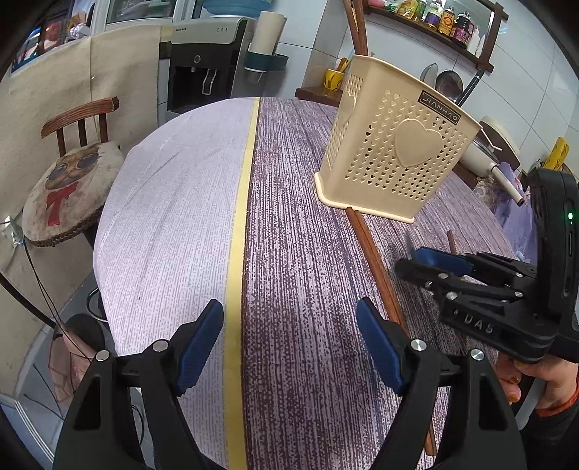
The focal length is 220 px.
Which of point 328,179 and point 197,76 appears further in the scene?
point 197,76

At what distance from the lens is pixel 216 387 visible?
101 mm

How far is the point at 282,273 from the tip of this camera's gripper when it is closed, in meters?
0.034

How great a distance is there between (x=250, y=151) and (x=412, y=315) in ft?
0.854

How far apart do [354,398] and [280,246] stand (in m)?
0.127

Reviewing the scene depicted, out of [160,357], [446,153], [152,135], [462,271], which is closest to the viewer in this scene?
[160,357]

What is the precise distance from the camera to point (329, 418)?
101 millimetres

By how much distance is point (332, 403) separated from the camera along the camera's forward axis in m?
0.108

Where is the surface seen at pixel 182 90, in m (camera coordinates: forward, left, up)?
(0.652, 0.431, 0.607)

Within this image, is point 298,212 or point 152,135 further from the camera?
point 152,135

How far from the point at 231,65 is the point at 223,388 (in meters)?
0.801

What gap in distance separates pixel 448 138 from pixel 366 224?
12.6 centimetres

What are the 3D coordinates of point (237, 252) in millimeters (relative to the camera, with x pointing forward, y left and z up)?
(164, 40, -8)

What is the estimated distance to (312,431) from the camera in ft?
0.308

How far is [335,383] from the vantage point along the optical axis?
11.7 centimetres

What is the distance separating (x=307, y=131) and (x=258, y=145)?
12.4 centimetres

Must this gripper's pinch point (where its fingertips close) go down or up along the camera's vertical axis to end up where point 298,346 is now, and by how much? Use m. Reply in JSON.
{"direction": "down", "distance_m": 0.031}

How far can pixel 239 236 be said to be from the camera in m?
0.175

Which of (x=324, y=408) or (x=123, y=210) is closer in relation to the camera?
(x=324, y=408)

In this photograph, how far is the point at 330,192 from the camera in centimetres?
22.0

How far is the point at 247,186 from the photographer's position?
0.217 m

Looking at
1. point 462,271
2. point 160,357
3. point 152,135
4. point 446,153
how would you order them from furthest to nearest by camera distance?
point 152,135 > point 446,153 > point 462,271 > point 160,357

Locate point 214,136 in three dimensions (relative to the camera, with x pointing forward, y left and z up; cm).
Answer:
(27.6, 10.8, 15.1)

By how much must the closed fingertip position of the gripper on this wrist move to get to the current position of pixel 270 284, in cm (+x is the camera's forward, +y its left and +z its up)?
(2.3, 1.4, 0.5)

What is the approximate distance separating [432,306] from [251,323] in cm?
16.4

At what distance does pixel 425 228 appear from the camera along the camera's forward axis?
0.254 meters

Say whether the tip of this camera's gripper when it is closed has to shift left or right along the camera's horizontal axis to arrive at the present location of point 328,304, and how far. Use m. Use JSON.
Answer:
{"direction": "right", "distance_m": 0.027}
